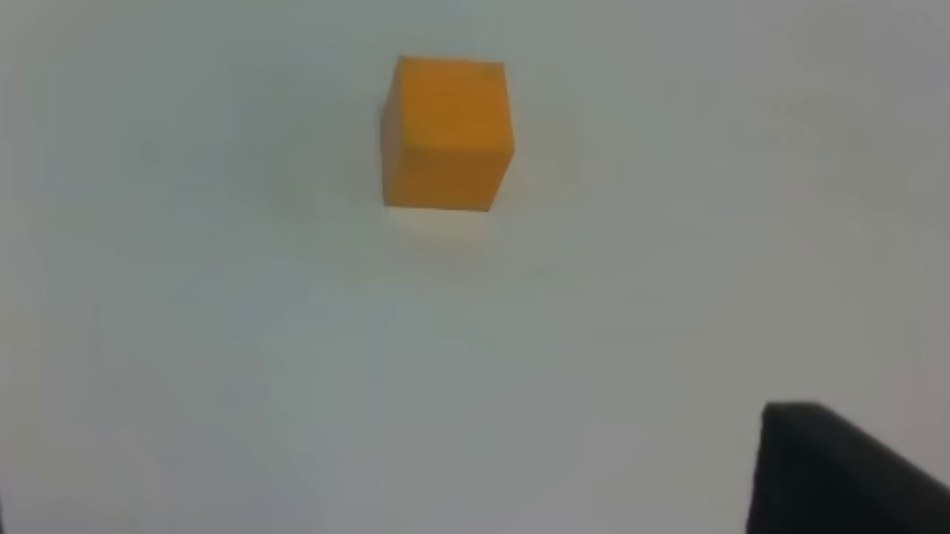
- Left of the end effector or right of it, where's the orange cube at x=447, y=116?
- Right
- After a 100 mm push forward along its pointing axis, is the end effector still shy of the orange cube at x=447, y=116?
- Yes
